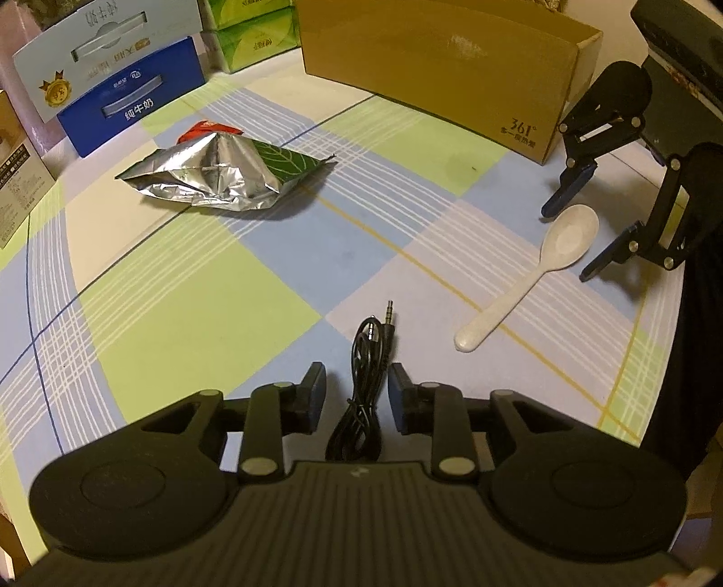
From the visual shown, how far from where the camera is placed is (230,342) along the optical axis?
7.89 inches

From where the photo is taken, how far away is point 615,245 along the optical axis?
0.178 meters

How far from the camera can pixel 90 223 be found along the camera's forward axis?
270mm

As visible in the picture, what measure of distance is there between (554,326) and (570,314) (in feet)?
0.057

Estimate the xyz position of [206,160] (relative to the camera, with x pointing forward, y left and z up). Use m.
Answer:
(0.248, 0.128, 0.107)

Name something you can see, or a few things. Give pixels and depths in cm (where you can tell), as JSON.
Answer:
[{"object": "checked cloth", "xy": [190, 316], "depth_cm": 21.2}, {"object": "black cable", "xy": [366, 366]}, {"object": "brown box", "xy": [443, 67], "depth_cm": 27.0}, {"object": "white carton", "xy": [104, 49]}, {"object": "blue carton", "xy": [131, 97], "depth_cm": 34.4}, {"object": "crumpled foil bag", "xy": [225, 176], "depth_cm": 24.6}]

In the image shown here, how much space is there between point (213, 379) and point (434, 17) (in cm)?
34.4

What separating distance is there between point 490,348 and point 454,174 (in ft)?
0.519

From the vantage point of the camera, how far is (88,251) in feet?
0.820

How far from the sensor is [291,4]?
39.0 cm

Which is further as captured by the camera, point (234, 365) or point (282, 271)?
point (282, 271)

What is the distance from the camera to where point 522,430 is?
70mm

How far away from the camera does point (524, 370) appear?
0.592ft

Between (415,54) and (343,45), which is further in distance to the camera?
(343,45)

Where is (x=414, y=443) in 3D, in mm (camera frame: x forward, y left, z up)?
(160, -29, -79)

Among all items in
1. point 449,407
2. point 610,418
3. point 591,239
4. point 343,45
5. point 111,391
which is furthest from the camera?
point 343,45

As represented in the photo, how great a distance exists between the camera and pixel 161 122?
1.192 ft

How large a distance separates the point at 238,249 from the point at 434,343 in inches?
6.11
